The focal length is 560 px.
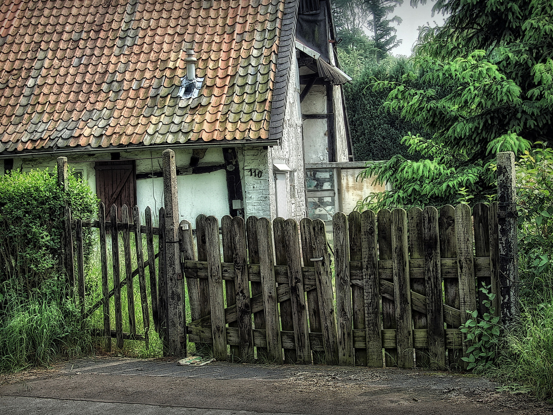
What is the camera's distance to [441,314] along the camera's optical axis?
4517 millimetres

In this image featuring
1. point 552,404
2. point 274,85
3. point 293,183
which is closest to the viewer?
point 552,404

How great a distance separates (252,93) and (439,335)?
5.41 metres

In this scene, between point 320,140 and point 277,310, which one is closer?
point 277,310

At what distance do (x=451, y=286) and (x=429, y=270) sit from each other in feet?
0.73

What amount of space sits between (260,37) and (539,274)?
21.7ft

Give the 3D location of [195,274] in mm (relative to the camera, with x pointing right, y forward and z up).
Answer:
(-755, 5252, -627)

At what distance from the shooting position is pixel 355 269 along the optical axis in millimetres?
4741

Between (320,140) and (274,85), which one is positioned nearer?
(274,85)

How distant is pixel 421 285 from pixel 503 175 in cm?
109

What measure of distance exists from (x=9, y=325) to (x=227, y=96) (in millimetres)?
5021

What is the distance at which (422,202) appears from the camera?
771 cm

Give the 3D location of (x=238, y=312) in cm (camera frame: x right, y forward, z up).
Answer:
(-34, 508, -95)

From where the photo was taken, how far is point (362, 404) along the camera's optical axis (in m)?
3.87

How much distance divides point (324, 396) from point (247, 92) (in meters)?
5.84

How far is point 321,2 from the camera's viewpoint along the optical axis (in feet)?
45.2

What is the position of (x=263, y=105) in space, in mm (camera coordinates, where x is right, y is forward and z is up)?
(-207, 8629, 1571)

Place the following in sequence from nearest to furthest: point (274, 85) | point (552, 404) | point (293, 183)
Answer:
point (552, 404)
point (274, 85)
point (293, 183)

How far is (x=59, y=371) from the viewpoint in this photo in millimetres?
4973

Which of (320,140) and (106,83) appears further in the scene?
(320,140)

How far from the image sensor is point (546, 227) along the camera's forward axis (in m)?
4.67

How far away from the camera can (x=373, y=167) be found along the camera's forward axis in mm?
8573

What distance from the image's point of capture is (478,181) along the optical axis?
25.0 ft
